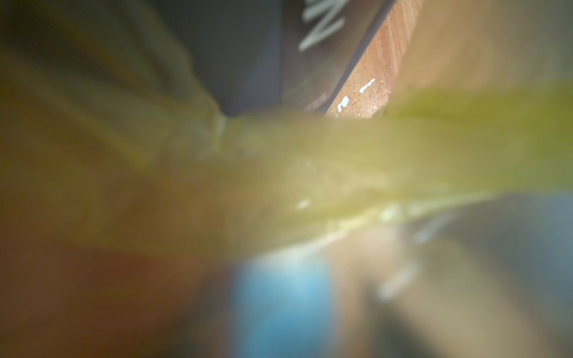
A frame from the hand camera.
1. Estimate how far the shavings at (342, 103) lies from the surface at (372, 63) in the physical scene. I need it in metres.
About 0.047 metres.
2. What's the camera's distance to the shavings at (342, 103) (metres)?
About 0.185 metres.
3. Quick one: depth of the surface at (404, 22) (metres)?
About 0.196 metres.
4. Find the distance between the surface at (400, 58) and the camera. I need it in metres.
About 0.192 metres.
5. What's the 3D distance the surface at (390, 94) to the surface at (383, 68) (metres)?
About 0.025 metres.
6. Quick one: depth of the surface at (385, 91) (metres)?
About 0.187 metres.
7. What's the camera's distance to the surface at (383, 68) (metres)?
About 0.190 metres.
